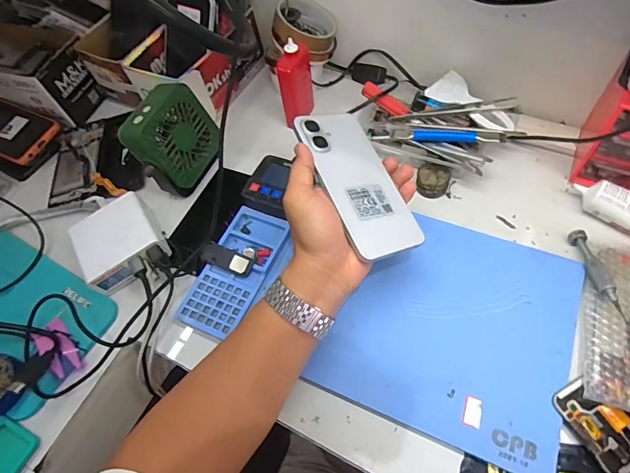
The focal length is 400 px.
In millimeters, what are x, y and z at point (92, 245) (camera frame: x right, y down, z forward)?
(-246, 10, 449)

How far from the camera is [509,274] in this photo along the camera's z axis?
1.346 feet

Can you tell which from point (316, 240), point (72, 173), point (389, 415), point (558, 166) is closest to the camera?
point (316, 240)

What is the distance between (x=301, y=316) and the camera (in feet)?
1.080

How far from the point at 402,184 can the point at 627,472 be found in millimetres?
307

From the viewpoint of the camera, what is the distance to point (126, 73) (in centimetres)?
53.9

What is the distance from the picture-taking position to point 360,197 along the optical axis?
1.215ft

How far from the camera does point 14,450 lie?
1.262ft

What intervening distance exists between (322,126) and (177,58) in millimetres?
308

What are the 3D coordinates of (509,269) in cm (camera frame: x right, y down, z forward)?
(20.6, 3.4, 41.3)

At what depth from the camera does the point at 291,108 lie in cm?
52.5

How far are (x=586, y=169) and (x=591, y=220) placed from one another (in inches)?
2.81

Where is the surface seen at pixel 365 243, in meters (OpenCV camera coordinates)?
(0.045, 0.006, 0.348)

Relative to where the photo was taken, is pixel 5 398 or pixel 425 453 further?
pixel 5 398

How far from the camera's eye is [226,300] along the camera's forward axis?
1.408 ft

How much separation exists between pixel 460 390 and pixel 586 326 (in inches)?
5.55

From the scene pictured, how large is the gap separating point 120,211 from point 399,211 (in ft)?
1.022

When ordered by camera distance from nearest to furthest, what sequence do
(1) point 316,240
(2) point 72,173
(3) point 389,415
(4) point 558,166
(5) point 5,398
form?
(1) point 316,240, (3) point 389,415, (5) point 5,398, (4) point 558,166, (2) point 72,173

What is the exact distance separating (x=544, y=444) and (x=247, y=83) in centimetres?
58.4

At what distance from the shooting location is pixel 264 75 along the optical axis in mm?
640

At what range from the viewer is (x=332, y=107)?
23.86 inches

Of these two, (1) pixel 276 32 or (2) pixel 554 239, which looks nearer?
(2) pixel 554 239

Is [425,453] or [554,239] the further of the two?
[554,239]
